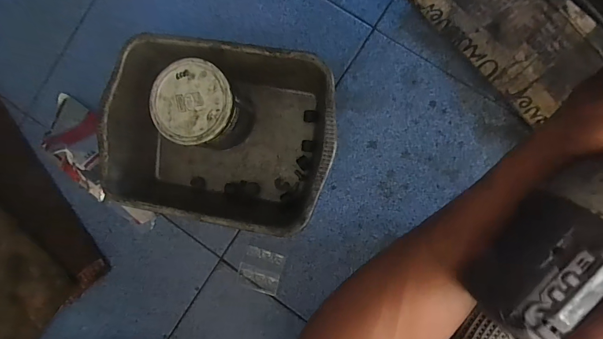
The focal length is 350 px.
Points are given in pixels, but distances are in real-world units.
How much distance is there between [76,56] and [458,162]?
0.58 meters

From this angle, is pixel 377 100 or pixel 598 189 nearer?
pixel 598 189

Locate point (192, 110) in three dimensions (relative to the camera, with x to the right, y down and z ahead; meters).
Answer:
(-0.130, -0.070, 0.412)

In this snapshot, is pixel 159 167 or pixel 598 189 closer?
pixel 598 189

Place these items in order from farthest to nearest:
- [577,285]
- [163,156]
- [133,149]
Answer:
[163,156], [133,149], [577,285]

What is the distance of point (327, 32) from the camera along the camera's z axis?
1.625 feet

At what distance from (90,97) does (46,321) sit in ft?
1.18

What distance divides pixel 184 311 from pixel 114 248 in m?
0.15

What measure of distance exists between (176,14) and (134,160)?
9.23 inches

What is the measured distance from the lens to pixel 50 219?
74.6cm

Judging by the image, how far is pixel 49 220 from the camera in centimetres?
74.2

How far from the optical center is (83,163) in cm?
46.3

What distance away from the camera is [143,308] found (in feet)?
1.75

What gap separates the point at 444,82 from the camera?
476 millimetres

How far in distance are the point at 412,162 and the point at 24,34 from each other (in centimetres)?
64.1

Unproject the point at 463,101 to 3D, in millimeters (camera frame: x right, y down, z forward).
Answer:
(221, -94, 472)

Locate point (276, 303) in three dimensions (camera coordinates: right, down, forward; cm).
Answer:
(-3.7, 19.5, 50.1)

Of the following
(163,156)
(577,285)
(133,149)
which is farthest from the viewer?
(163,156)

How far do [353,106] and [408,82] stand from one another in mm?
82

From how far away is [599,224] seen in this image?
7.56 inches

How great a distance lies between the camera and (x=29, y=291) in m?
0.53

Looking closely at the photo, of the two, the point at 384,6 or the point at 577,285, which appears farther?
the point at 384,6

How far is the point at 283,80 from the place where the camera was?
48.9cm
